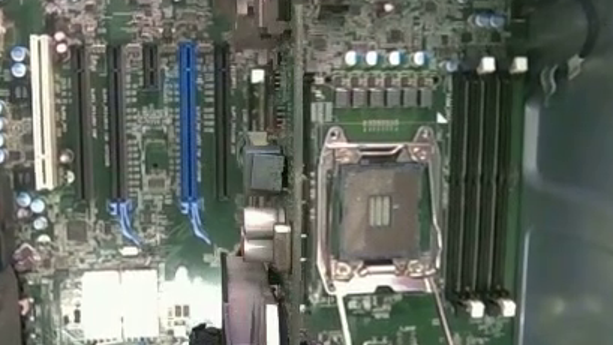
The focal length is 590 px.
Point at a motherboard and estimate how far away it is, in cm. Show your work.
Pixel: (153, 144)
Opposite edges: (4, 172), (519, 168)
Apparent span = sqrt((519 - 4)^2 + (172 - 168)^2) = 515 px
Actual span ≈ 31.0 cm
Depth = focal length * actual span / apparent span = 590 * 31.0 / 515 = 35.5 cm
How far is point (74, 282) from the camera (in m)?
0.350
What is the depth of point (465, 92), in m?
0.355
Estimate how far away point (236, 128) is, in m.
0.346
